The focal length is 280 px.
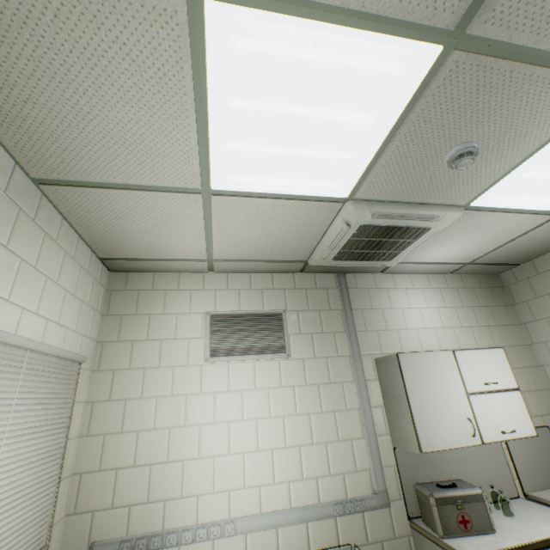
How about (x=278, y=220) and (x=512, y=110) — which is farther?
(x=278, y=220)

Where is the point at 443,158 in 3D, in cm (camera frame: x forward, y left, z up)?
(169, -104, 72)

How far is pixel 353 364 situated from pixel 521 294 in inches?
97.5

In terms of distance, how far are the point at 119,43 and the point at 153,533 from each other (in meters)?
2.96

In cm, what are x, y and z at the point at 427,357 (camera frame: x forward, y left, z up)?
(259, -143, -77)

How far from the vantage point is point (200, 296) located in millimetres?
2840

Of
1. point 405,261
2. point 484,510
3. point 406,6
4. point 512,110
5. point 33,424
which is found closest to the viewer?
point 406,6

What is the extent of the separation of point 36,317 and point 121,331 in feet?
3.09

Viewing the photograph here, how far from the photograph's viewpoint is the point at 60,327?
6.30 feet

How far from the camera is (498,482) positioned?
265 centimetres

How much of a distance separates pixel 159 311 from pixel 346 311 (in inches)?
77.1

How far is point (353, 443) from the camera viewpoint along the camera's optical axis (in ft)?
8.38

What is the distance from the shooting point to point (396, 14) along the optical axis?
1.01 m

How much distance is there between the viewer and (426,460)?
261cm

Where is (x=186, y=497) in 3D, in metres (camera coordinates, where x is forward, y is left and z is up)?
(2.17, 0.70, -1.76)

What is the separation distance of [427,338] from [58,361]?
3.44m

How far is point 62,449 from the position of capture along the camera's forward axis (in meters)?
1.87

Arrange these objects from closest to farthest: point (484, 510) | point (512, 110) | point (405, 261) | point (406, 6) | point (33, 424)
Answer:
point (406, 6), point (512, 110), point (33, 424), point (484, 510), point (405, 261)

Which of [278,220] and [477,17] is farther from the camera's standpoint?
[278,220]

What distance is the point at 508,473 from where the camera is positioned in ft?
8.86

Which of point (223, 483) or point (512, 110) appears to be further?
point (223, 483)

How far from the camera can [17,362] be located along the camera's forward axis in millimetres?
1452

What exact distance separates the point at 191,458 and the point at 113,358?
1.09 meters
